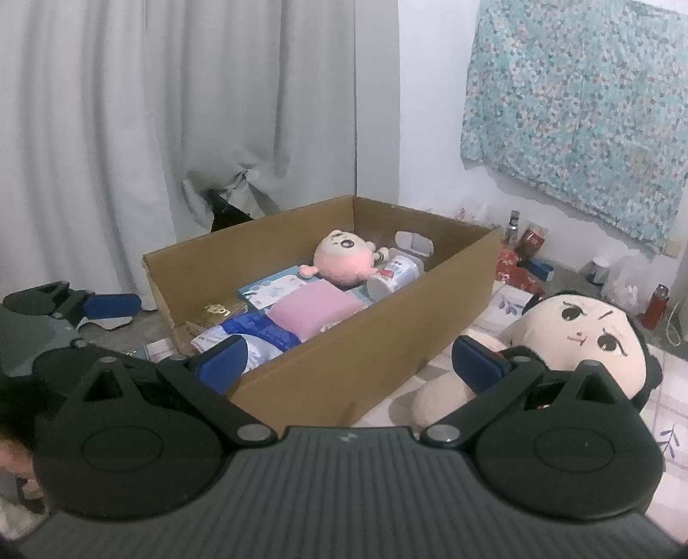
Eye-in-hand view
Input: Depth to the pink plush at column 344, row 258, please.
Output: 48.2 centimeters.
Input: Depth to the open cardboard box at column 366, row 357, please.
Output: 25.9 centimeters.
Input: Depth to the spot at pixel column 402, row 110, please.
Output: 125.5 centimeters.
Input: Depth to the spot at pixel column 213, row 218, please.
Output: 149.0 centimeters.
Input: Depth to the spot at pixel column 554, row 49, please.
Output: 106.3 centimeters.
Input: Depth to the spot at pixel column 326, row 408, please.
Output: 24.0 centimeters.
